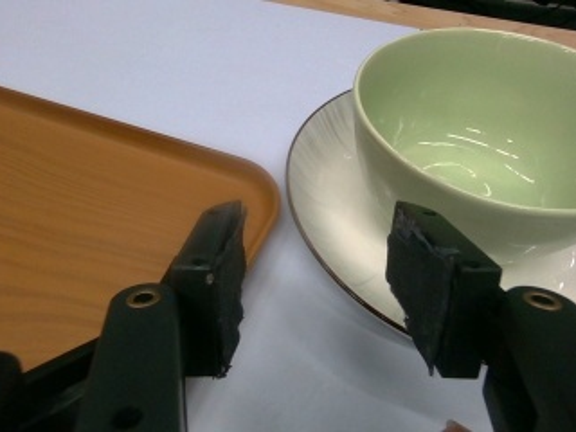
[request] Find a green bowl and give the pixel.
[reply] (508, 143)
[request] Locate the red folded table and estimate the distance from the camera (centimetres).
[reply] Can't see any red folded table.
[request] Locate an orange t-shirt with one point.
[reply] No orange t-shirt in this image.
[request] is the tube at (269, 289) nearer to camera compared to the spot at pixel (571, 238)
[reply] Not in view.
